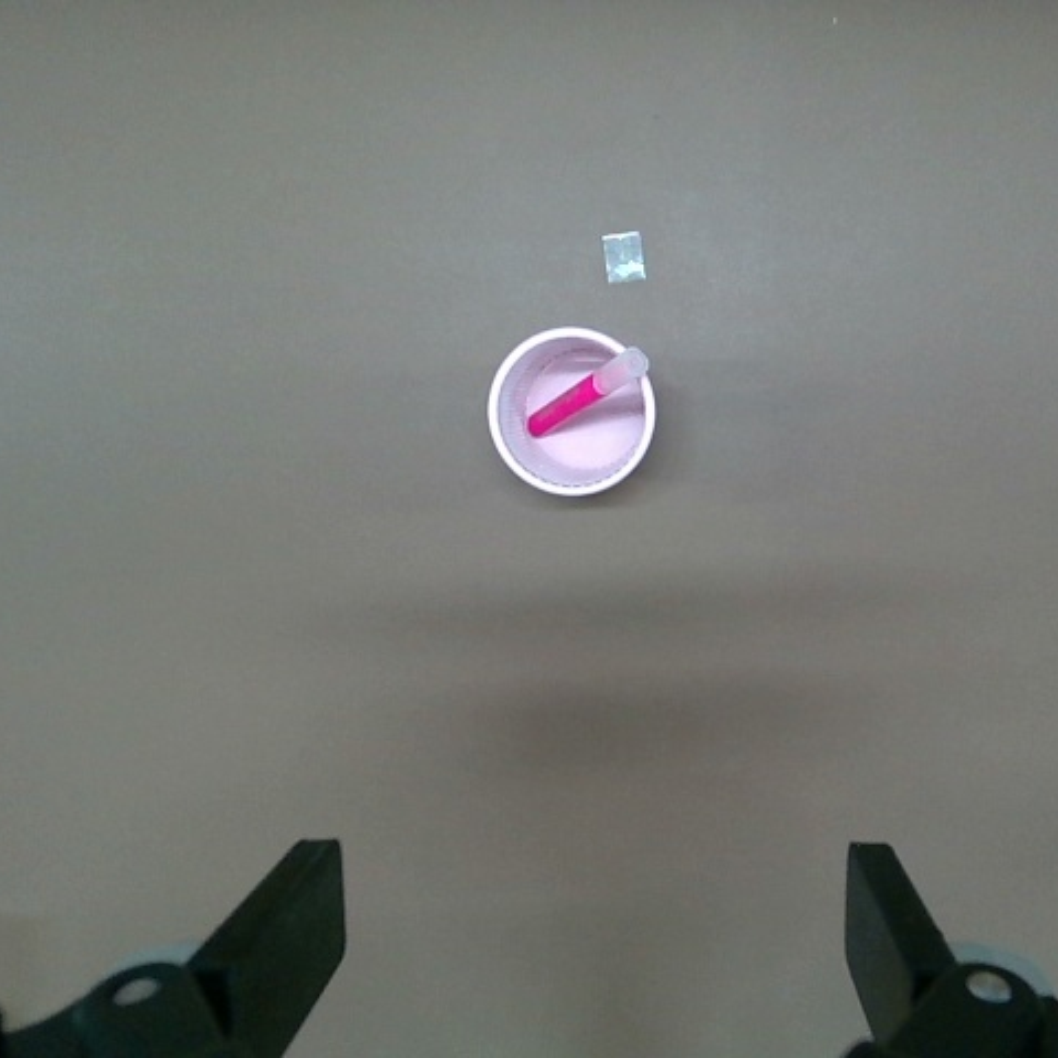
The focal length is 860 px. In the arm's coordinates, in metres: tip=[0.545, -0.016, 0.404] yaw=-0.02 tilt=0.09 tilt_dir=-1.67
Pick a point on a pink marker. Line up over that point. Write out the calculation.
Pink marker: pixel (624, 369)
Spot straight below the gripper: (641, 522)
Gap right in the image ≈ -0.005 m
Gap up in the image ≈ 0.099 m
Image right, in the arm's axes = (cos(yaw), sin(yaw)) = (cos(-0.02), sin(-0.02)) = (1.000, -0.020)
Image up, in the arm's axes = (-sin(yaw), cos(yaw)) = (0.020, 1.000)
Move = gap right · image right + gap up · image up = -0.005 · (1.000, -0.020) + 0.099 · (0.020, 1.000) = (-0.003, 0.099) m
New position = tip + move = (0.545, -0.016) + (-0.003, 0.099) = (0.542, 0.083) m
Distance to move = √((-0.003)² + 0.099²) = 0.099 m
Lined up to begin with (within 0.02 m)? 0.099 ≥ 0.02, so no
